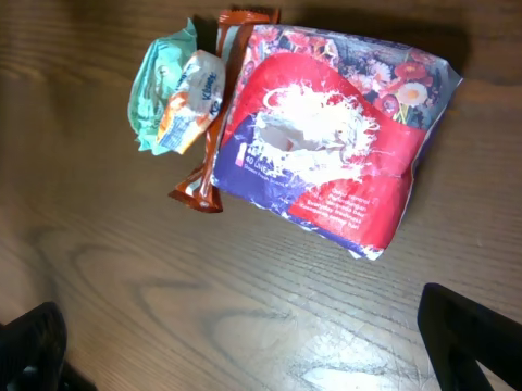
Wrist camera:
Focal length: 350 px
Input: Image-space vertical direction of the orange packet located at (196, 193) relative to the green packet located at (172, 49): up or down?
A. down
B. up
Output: A. down
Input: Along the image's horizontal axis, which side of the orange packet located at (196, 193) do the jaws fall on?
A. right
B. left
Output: A. right
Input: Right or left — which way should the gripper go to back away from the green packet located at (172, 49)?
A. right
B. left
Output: A. right
